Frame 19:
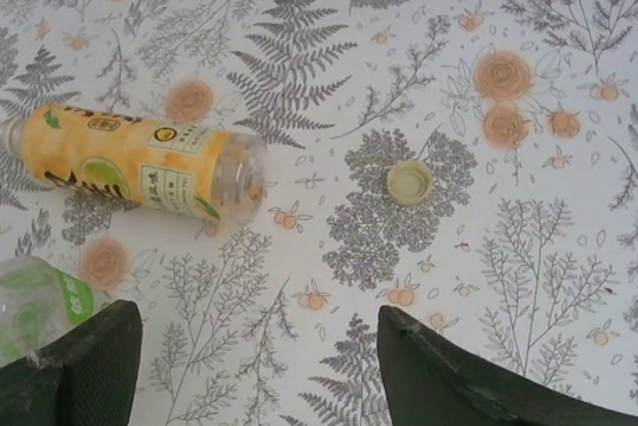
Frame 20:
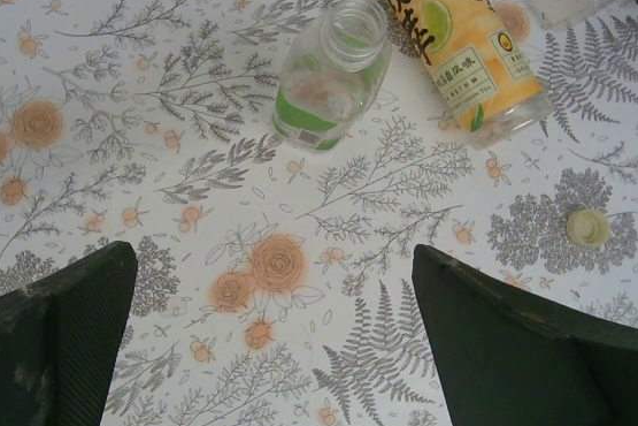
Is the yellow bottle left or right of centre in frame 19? left
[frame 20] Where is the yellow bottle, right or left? right
